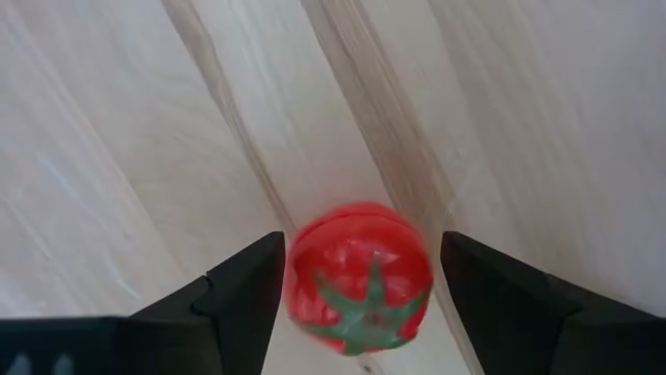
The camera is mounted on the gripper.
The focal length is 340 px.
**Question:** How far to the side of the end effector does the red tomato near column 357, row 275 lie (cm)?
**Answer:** left by 0.3 cm

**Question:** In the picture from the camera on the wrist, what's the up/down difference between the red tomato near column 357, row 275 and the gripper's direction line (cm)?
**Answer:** down by 0.9 cm

